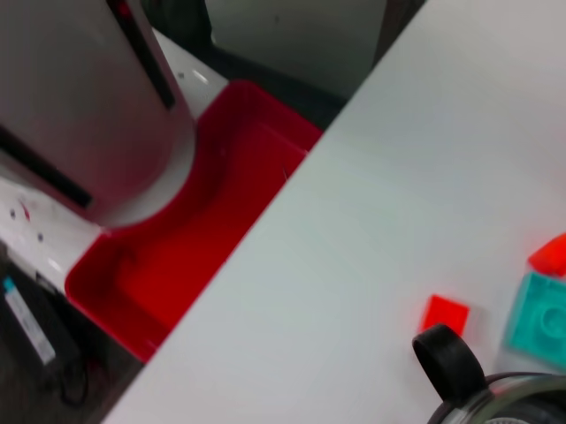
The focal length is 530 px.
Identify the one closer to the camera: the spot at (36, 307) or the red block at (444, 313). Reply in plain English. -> Comparing the spot at (36, 307) with the red block at (444, 313), the nearer to the camera is the red block at (444, 313).
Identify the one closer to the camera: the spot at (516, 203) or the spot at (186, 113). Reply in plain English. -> Comparing the spot at (516, 203) with the spot at (186, 113), the nearer to the camera is the spot at (516, 203).
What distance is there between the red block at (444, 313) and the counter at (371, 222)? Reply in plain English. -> Taking depth into account, the red block at (444, 313) and the counter at (371, 222) are 5.0 centimeters apart.
